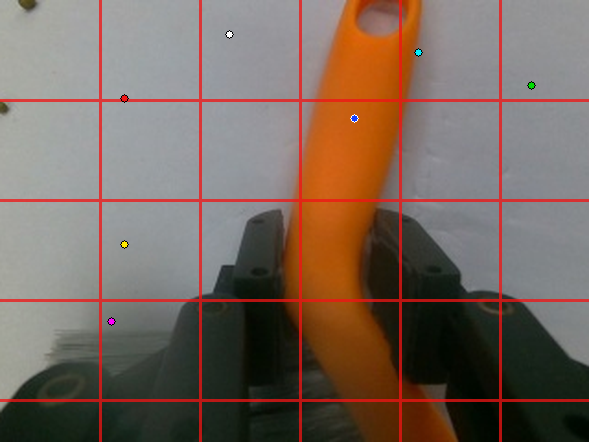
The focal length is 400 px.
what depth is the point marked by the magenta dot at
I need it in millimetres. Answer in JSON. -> {"result_mm": 110}
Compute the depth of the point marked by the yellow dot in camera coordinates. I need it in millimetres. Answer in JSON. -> {"result_mm": 115}
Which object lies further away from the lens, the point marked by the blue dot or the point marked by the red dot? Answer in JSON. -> {"result": "point marked by the red dot"}
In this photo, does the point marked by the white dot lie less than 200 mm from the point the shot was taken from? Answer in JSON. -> {"result": true}
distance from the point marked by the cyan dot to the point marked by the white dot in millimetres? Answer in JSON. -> {"result_mm": 61}
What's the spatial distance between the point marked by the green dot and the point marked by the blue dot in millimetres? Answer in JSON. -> {"result_mm": 64}
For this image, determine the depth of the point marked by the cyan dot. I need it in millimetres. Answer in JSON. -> {"result_mm": 123}
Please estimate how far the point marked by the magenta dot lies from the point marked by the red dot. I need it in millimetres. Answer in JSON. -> {"result_mm": 70}
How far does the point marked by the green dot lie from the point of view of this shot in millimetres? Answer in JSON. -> {"result_mm": 117}
